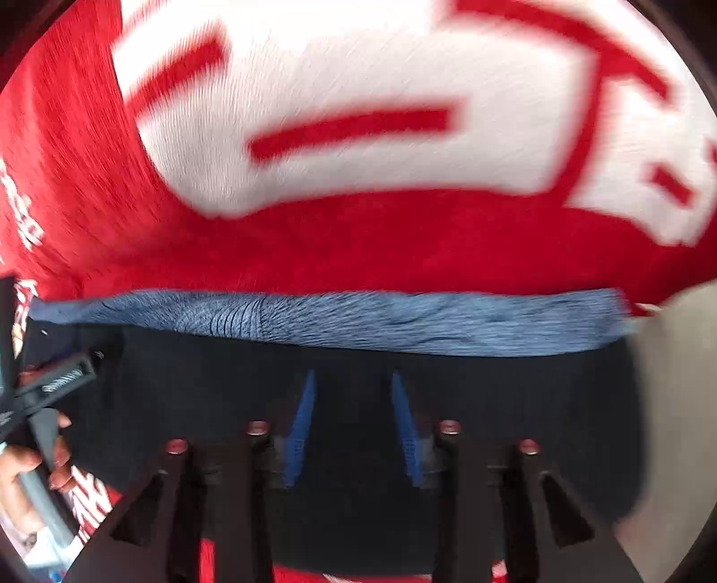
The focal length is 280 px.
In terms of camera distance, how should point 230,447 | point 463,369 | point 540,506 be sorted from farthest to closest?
point 463,369 > point 230,447 > point 540,506

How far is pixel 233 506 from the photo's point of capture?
0.159ft

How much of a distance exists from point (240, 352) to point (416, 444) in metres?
0.126

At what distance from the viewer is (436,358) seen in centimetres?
15.0

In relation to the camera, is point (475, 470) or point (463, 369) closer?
point (475, 470)

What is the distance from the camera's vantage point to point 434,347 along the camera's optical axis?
14.9 centimetres

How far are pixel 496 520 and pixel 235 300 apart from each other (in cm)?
17.0

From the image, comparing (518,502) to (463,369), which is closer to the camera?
(518,502)

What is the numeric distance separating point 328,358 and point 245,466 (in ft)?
0.316

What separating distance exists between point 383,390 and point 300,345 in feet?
0.182

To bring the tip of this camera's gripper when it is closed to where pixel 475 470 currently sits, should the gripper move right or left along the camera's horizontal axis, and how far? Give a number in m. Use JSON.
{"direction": "right", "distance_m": 0.033}

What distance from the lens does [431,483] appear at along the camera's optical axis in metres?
0.068

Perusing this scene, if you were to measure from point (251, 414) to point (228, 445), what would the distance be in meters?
0.080

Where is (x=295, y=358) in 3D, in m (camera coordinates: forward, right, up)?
(0.158, -0.032, -0.031)

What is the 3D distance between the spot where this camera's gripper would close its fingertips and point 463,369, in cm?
6.6

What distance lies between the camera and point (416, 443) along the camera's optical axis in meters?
0.077

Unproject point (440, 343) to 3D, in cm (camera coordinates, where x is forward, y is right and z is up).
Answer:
(14.8, 5.1, -2.1)

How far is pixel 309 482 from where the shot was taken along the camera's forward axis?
0.417ft

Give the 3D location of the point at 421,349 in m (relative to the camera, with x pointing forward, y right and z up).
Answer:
(0.151, 0.041, -0.024)

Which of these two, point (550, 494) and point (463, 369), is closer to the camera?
point (550, 494)

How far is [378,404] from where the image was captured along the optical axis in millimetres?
143

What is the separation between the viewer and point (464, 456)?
0.214 ft

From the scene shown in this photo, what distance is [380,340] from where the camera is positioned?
15.3cm

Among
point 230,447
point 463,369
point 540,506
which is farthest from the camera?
point 463,369

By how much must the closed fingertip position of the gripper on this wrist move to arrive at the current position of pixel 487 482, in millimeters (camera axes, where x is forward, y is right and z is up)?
(-75, 35, -10)
